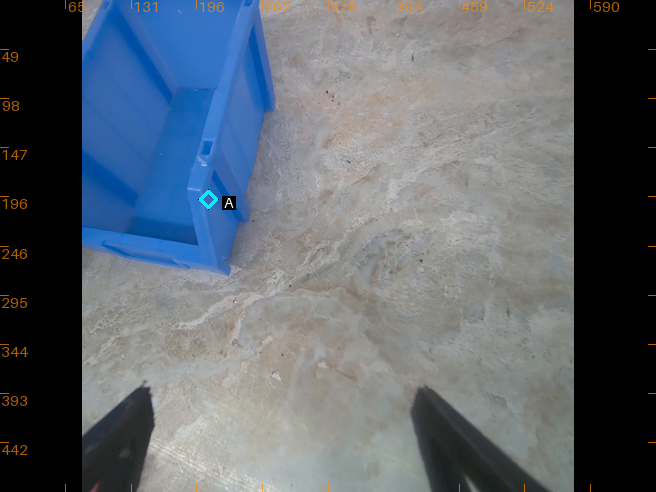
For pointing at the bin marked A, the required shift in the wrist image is up.
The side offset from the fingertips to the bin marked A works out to 5.6 cm left.
